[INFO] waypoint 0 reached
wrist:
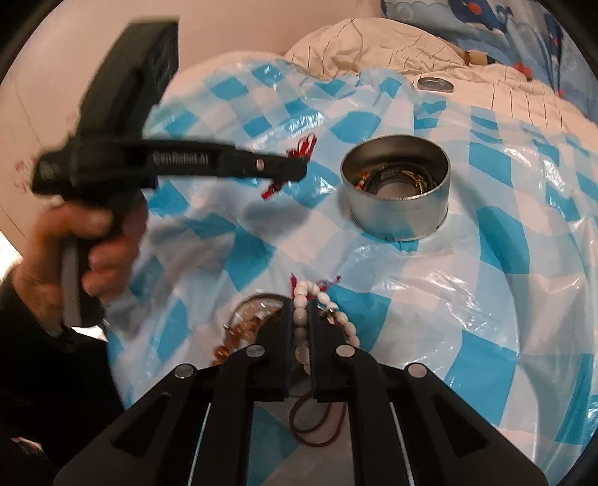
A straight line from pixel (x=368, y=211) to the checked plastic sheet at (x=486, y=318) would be 12 cm long.
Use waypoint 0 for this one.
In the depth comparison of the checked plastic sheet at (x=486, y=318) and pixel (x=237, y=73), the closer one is the checked plastic sheet at (x=486, y=318).
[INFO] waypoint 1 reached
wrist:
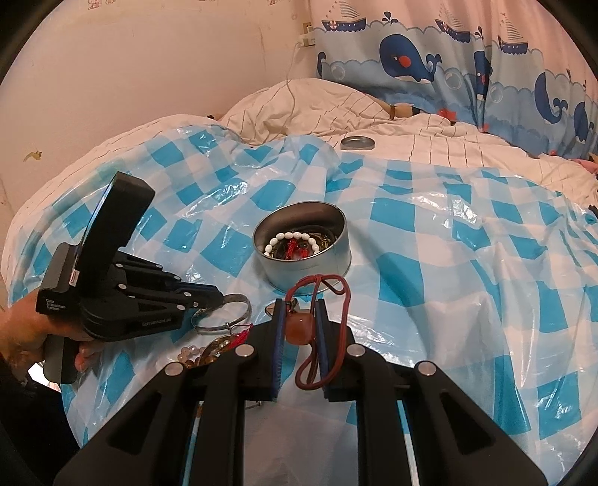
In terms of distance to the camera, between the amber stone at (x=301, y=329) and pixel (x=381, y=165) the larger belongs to pixel (x=381, y=165).
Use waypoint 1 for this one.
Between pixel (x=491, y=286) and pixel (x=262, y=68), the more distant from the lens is pixel (x=262, y=68).
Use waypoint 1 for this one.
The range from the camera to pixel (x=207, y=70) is 68 cm.
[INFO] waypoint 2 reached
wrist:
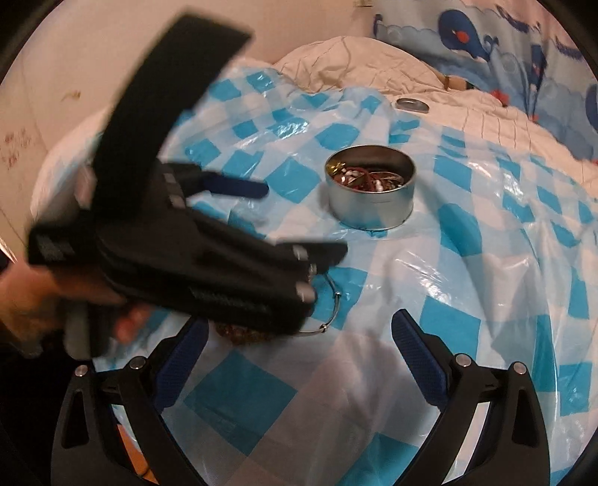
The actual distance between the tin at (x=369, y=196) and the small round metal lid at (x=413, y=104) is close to 56 cm.
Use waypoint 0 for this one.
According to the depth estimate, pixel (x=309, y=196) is 24 cm from the camera.
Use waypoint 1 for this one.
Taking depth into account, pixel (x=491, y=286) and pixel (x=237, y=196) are 35 cm apart.
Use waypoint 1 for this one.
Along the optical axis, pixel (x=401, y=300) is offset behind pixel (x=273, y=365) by 12 cm.
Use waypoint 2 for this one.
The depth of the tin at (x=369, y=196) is 19 cm.
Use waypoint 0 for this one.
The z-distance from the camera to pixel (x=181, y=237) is 23 cm.
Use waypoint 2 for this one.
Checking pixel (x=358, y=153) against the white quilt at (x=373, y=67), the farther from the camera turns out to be the white quilt at (x=373, y=67).
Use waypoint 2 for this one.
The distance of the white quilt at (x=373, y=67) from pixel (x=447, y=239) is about 83 cm.
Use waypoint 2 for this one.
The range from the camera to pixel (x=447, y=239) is 19 cm.
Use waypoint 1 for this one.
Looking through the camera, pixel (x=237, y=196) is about 34 cm away.
